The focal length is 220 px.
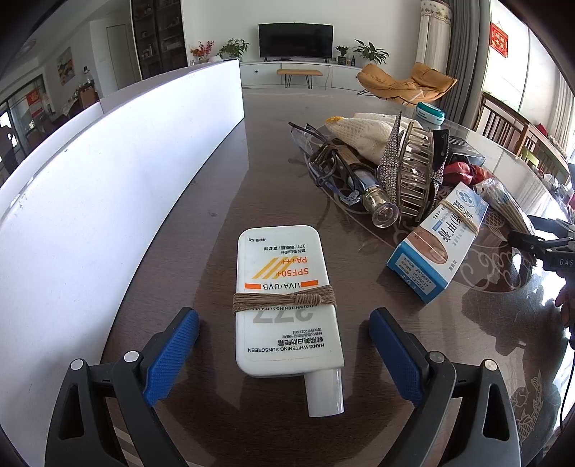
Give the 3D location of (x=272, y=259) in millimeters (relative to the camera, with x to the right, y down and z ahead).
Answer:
(-5, 5, 115)

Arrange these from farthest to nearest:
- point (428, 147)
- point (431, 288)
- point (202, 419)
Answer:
point (428, 147) → point (431, 288) → point (202, 419)

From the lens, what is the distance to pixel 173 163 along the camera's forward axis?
6.25 inches

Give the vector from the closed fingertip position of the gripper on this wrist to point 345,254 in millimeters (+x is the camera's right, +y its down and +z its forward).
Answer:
(43, -31, 14)

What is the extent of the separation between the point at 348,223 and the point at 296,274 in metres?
0.074

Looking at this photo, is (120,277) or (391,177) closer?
(120,277)

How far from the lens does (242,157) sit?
0.223 metres

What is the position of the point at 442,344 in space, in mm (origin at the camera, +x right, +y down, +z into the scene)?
(101, 60, 102)

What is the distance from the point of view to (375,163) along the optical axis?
20.7 centimetres

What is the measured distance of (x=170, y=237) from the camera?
0.156 metres

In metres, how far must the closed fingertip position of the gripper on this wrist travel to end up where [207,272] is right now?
0.052

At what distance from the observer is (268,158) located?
219 millimetres

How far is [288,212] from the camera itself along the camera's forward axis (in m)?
0.169

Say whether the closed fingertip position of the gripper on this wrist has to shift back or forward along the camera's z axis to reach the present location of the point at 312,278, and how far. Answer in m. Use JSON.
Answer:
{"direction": "back", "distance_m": 0.023}

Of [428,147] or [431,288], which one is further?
[428,147]

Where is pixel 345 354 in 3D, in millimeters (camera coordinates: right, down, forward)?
(34, 57, 106)

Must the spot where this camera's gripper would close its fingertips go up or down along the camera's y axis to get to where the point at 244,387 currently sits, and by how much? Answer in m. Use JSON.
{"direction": "down", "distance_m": 0.036}

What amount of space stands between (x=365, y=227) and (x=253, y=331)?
11.3cm

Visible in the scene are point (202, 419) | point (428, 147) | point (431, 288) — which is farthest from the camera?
point (428, 147)

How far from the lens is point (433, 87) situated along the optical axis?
49.50 inches

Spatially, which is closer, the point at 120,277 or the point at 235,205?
the point at 120,277

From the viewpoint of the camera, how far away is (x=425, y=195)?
141 mm

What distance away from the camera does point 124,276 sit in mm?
121

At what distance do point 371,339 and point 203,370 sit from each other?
9.3 centimetres

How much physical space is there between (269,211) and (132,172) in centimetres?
10.6

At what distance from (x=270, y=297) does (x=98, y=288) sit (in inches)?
4.08

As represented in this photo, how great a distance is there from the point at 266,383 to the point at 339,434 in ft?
0.157
